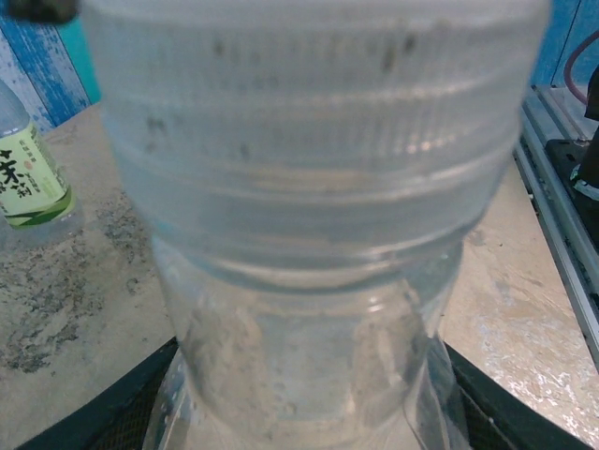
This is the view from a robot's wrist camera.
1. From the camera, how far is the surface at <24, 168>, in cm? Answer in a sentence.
The range from the camera to the surface at <24, 168> is 32.3 centimetres.
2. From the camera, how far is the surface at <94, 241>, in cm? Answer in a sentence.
The range from the camera to the surface at <94, 241> is 37.5 centimetres.
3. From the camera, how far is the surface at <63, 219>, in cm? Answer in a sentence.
The range from the camera to the surface at <63, 219> is 36.6 centimetres.
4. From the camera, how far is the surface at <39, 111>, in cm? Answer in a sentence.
The range from the camera to the surface at <39, 111> is 60.8 centimetres.
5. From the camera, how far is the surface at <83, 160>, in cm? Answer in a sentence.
The range from the camera to the surface at <83, 160> is 51.5 centimetres.
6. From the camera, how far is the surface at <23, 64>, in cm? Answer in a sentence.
The range from the camera to the surface at <23, 64> is 57.8 centimetres.
